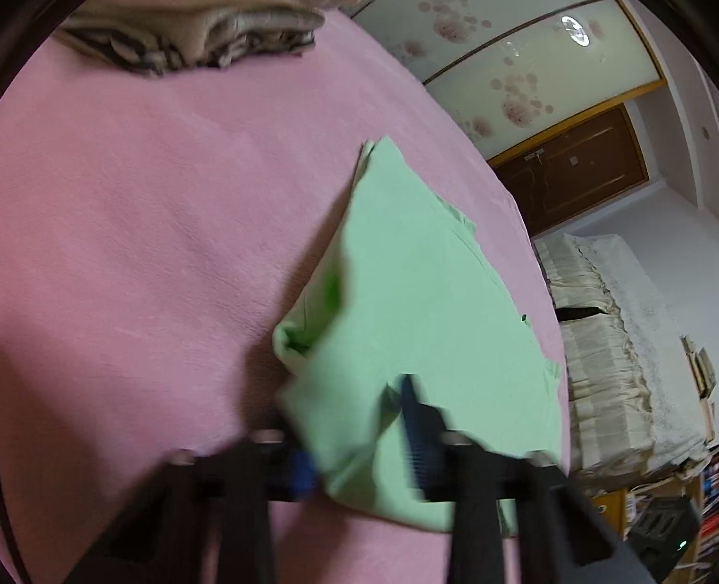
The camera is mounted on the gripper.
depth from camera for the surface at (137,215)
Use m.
~0.081 m
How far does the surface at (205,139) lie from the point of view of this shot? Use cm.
~11.8 cm
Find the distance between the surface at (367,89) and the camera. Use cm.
~35.8 cm
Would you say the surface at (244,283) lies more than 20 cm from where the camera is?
no
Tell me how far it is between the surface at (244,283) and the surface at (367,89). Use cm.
~39.6 cm
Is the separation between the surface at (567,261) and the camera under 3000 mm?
yes
